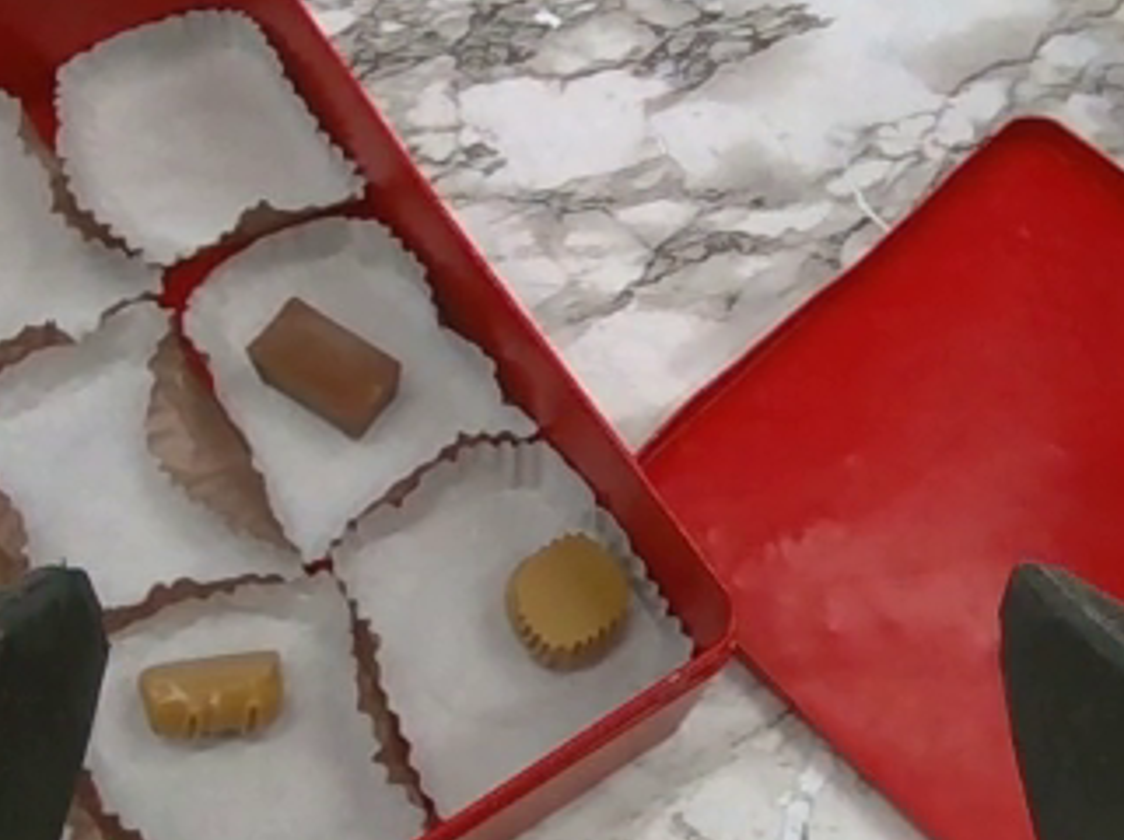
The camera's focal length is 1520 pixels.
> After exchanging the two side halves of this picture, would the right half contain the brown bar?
Yes.
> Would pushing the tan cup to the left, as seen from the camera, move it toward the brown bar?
Yes.
